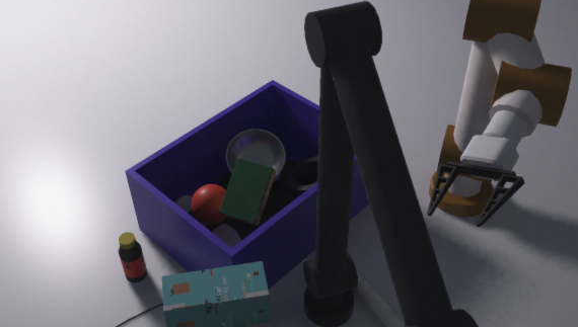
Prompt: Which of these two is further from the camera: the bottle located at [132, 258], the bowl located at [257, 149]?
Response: The bowl.

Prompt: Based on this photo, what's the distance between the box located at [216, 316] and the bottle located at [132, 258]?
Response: 0.28 m.

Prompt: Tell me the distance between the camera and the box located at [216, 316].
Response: 1.00 m.

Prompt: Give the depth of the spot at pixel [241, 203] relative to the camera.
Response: 1.19 m.

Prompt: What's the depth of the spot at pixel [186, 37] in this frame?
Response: 1.88 m.

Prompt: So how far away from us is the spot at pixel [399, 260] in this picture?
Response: 0.70 m.

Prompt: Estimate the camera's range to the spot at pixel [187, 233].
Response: 1.16 m.

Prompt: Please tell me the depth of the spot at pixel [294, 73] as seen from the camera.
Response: 1.74 m.

